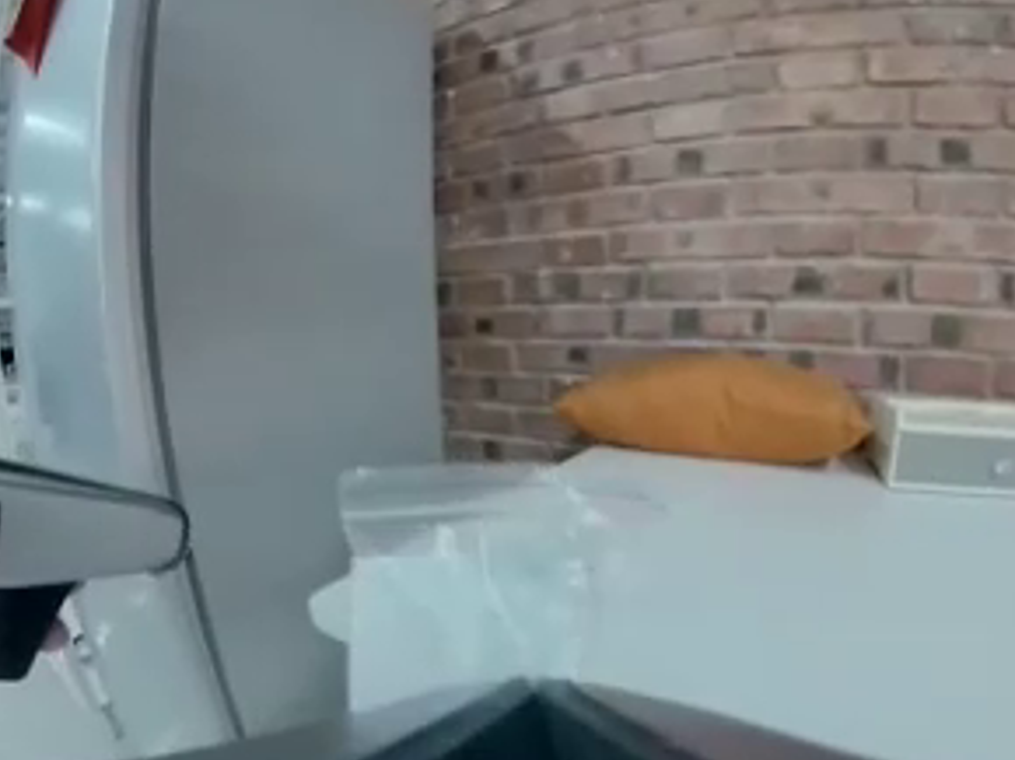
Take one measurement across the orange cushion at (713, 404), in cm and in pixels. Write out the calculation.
Physical span ≈ 35.8 cm
Endpoints: (573, 391), (866, 420)
Apparent span = √((866 - 573)² + (420 - 391)²) = 294 px
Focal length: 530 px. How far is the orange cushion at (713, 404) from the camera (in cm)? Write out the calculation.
Distance = focal length × physical span / apparent span = 530 × 35.8 / 294 = 64.5 cm
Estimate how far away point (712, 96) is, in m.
0.70
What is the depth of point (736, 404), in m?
0.61
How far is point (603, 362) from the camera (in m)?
0.86
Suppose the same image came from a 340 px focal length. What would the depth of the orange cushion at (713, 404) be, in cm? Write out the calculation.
Distance = focal length × physical span / apparent span = 340 × 35.8 / 294 = 41.4 cm
